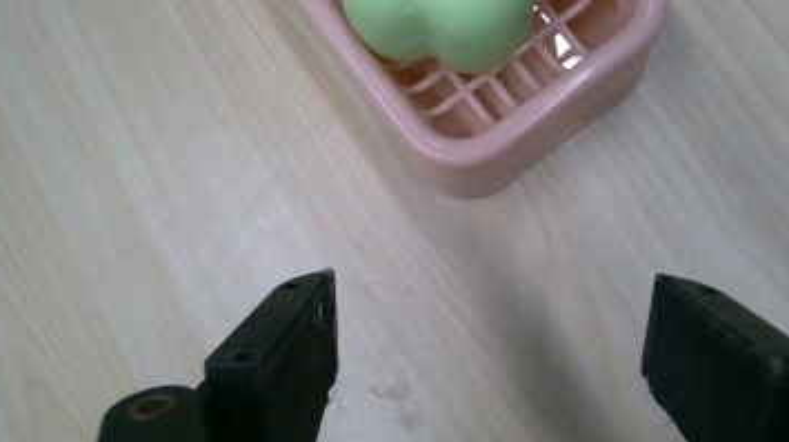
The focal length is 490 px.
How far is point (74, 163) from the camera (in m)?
0.18
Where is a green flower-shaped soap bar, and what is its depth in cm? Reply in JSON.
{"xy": [470, 32], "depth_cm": 11.9}
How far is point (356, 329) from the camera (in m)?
0.16
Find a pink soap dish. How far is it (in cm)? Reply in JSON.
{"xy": [541, 109], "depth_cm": 12.8}
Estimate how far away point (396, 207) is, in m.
0.17
